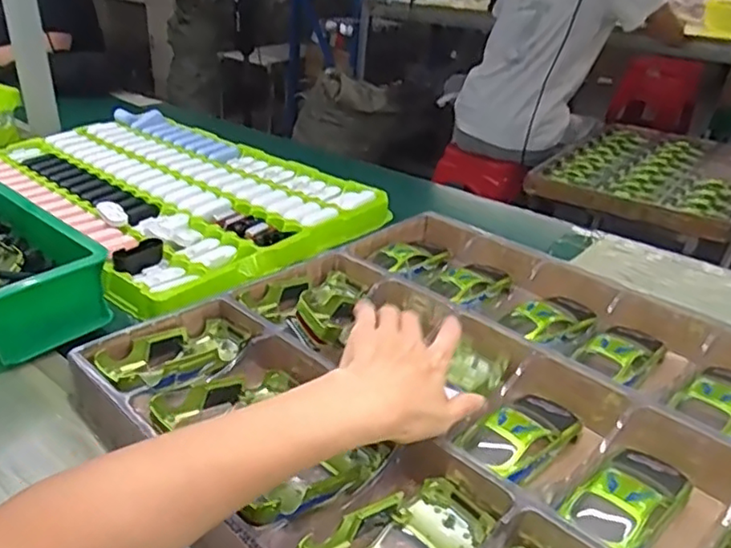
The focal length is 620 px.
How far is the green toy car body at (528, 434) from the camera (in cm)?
45.8
